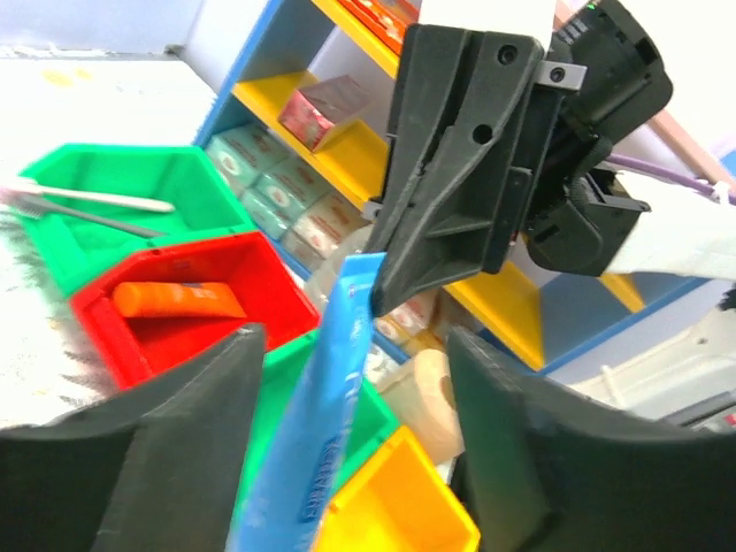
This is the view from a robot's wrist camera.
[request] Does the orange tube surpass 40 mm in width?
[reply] no
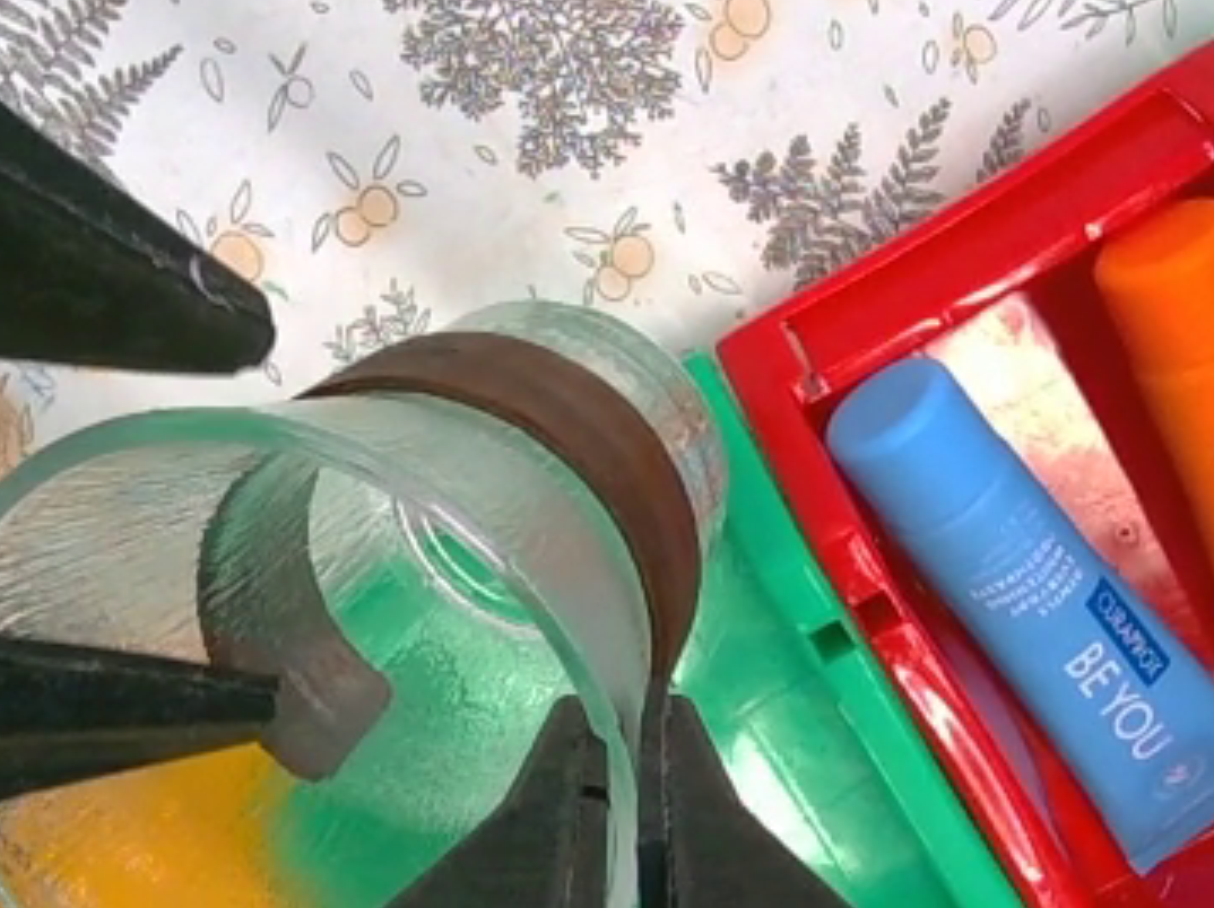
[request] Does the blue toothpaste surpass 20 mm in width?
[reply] yes
